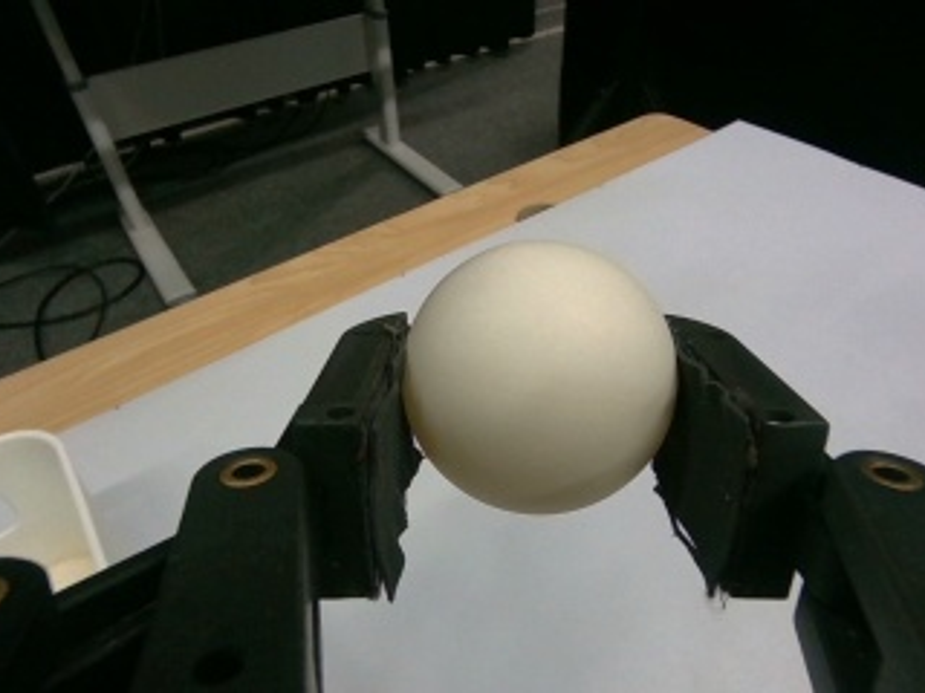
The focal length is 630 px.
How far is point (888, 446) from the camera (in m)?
0.333
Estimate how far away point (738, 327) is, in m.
0.401
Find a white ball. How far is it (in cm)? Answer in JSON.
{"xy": [539, 385], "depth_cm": 8.3}
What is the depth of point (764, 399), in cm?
7.7
